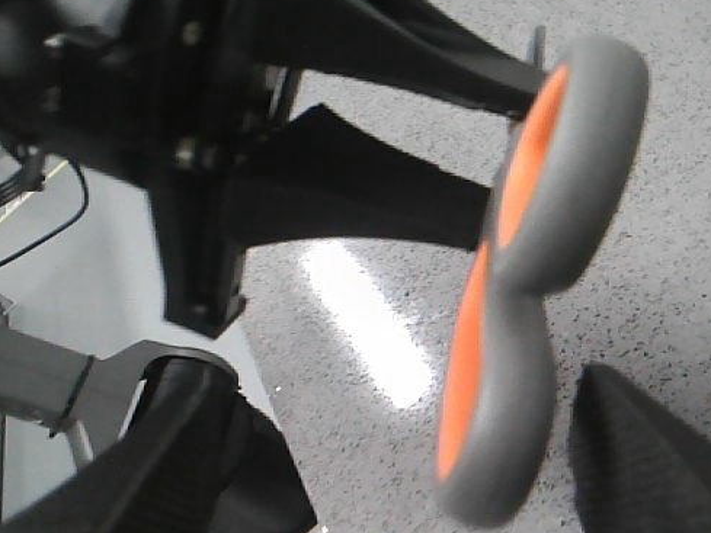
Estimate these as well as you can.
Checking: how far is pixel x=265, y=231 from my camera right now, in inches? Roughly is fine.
It's roughly 7 in from the lens.

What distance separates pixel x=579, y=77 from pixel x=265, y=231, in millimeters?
I get 107 mm.

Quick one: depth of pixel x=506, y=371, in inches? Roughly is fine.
The camera is 4 in from pixel x=506, y=371.

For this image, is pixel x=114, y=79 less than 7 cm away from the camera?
no

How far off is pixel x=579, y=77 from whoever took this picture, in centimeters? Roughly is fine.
Approximately 9 cm.

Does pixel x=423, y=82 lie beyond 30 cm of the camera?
no

